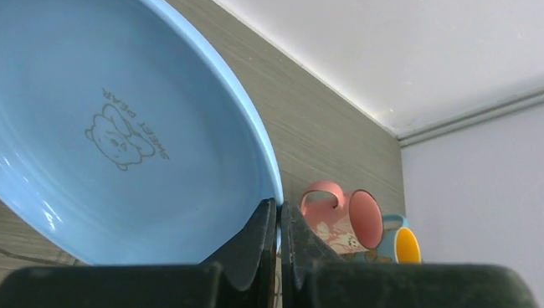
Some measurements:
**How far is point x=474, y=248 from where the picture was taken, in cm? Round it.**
roughly 74 cm

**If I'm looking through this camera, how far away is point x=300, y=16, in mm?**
roughly 629 mm

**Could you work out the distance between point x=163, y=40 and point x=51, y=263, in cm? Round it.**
roughly 29 cm

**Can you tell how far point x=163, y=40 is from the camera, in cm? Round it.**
roughly 14 cm

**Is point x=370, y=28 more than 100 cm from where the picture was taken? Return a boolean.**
false

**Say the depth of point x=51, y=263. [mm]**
roughly 333 mm

